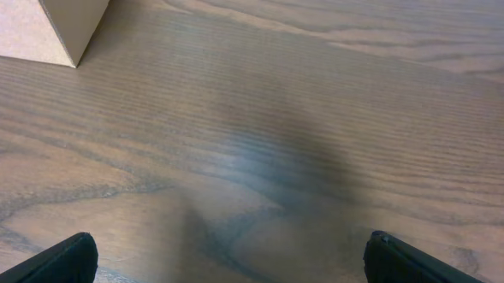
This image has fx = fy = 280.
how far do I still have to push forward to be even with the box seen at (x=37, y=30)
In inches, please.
Along the gripper's pointing direction, the box seen at (x=37, y=30) lies ahead of the fingertips by 6 in.
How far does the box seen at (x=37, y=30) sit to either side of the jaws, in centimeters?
The TCP must translate sideways to align with the box seen at (x=37, y=30), by 14 cm left.
